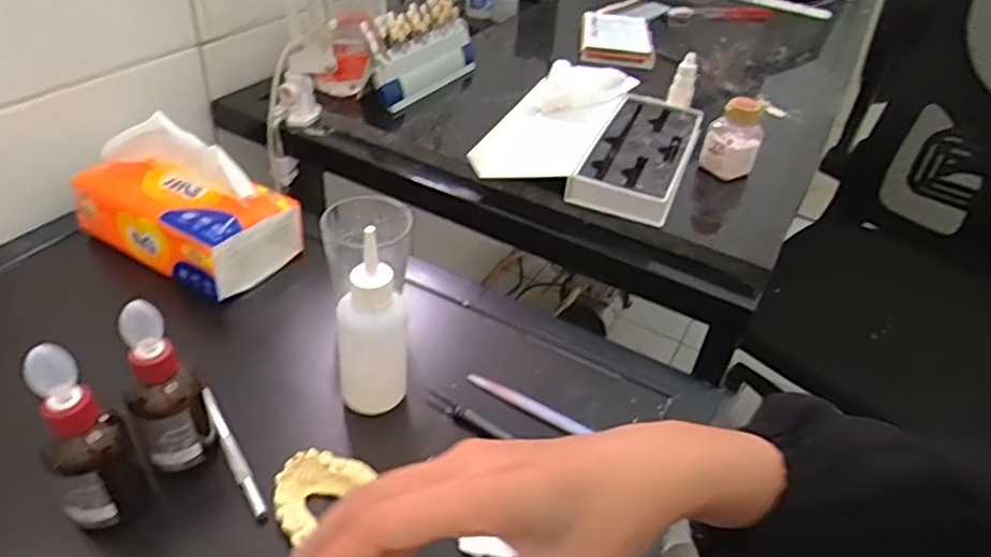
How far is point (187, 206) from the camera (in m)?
0.524
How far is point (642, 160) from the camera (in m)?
0.639
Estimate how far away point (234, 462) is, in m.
0.435
